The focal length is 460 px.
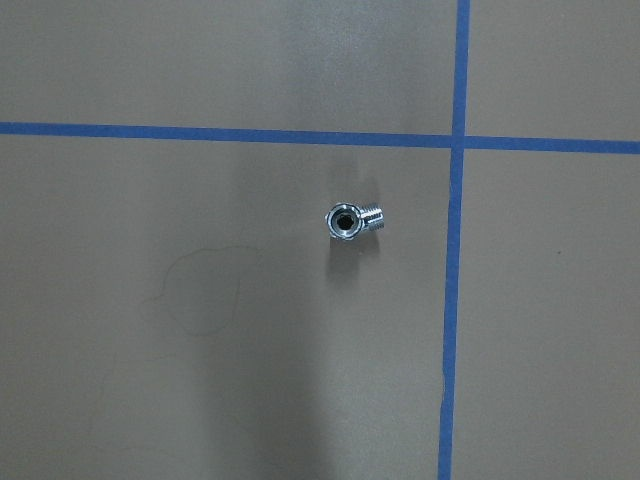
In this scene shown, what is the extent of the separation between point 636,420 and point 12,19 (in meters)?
0.598

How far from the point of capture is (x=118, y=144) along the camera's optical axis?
376 mm

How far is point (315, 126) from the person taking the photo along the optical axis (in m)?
0.370

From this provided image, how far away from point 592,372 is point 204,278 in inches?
12.37

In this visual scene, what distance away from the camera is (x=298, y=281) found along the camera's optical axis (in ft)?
1.210

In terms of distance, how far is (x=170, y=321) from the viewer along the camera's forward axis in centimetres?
37.3

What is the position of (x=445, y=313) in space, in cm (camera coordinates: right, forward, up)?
(9.9, 36.3, -5.9)

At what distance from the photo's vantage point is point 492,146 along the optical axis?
14.31 inches

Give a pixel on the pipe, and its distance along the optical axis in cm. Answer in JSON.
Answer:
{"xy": [353, 220], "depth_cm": 32.2}

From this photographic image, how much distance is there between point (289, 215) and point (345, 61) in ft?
0.431

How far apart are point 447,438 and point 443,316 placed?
0.315 ft

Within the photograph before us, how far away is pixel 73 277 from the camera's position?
37.6cm

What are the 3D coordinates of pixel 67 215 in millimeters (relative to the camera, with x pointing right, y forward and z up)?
(-207, 377, 19)

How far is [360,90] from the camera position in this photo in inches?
14.51

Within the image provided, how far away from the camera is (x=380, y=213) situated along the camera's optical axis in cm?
33.4
